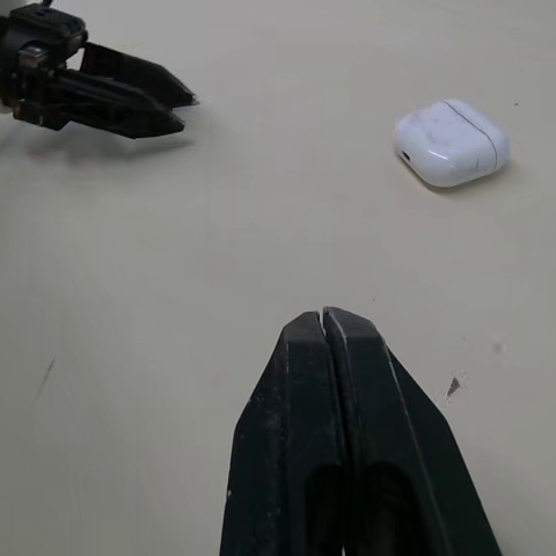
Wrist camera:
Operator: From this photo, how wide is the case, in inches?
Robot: The case: about 1.9 inches.
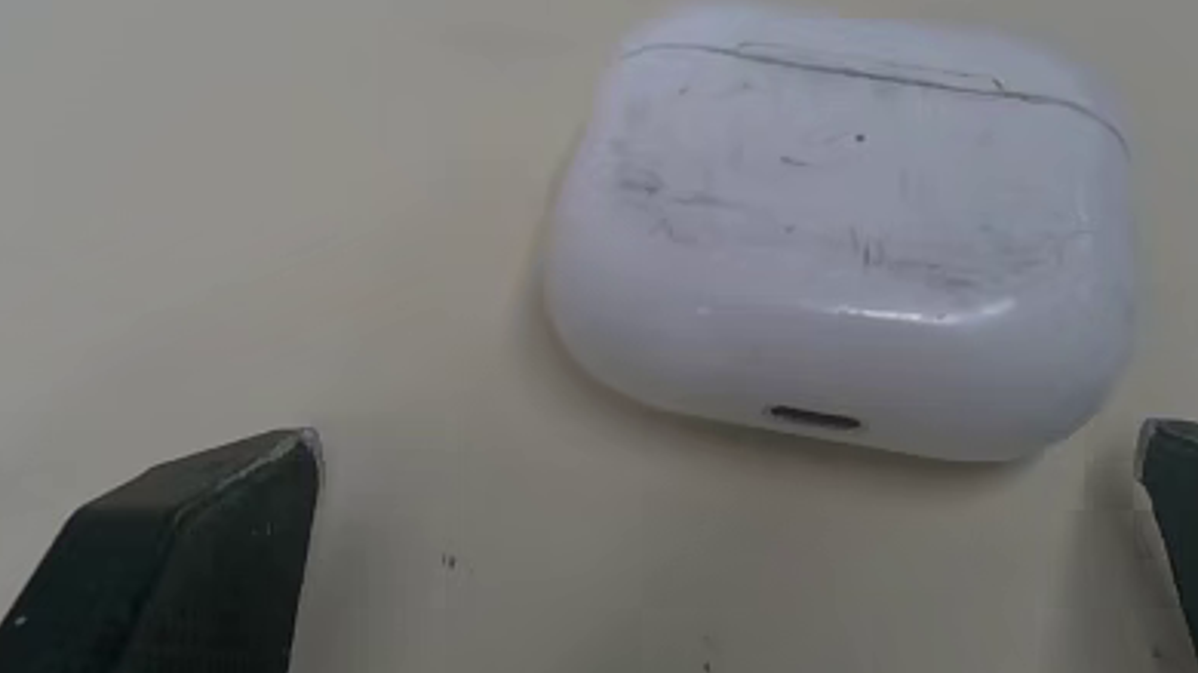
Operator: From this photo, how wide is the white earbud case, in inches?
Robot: The white earbud case: about 1.9 inches.
